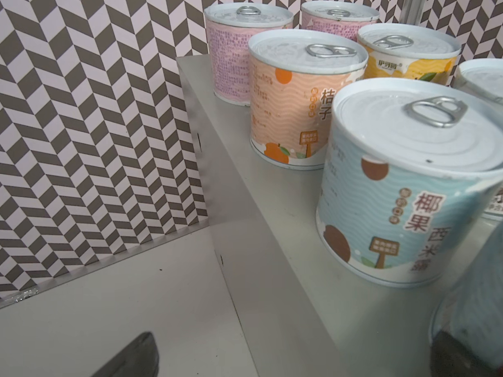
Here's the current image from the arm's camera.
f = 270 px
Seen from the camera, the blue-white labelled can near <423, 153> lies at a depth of 9.9 cm.
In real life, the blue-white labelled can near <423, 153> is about 9.7 cm long.
